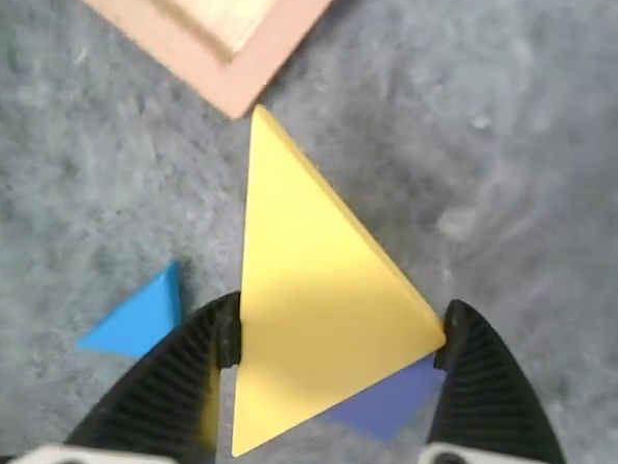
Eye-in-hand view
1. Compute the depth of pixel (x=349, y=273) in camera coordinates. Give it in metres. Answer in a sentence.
Pixel (x=349, y=273) has a depth from the camera of 0.105 metres.
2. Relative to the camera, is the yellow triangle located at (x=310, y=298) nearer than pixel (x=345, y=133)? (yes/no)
yes
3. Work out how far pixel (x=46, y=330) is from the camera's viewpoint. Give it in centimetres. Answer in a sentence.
From the viewpoint of this photo, pixel (x=46, y=330) is 16.4 centimetres away.
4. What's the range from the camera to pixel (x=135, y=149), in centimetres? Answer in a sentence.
Seen from the camera, pixel (x=135, y=149) lies at a depth of 13.6 centimetres.
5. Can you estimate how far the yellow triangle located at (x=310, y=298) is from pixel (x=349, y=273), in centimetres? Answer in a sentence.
The distance separating pixel (x=349, y=273) and the yellow triangle located at (x=310, y=298) is roughly 1.1 centimetres.
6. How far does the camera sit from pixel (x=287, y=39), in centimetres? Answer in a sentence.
In camera coordinates, pixel (x=287, y=39) has a depth of 11.9 centimetres.
